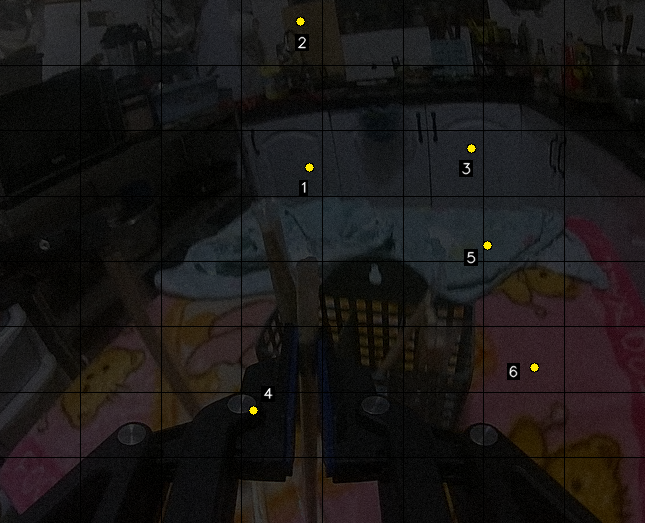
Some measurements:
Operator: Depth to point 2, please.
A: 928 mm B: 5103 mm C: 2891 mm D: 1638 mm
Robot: D
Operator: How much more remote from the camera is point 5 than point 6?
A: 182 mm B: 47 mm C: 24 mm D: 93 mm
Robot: A
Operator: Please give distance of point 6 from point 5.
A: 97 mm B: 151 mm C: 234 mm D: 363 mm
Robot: C
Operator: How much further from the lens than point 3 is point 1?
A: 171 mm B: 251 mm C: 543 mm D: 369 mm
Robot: B
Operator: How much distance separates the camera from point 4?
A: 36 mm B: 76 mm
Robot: B
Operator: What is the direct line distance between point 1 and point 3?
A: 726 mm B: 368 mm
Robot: A
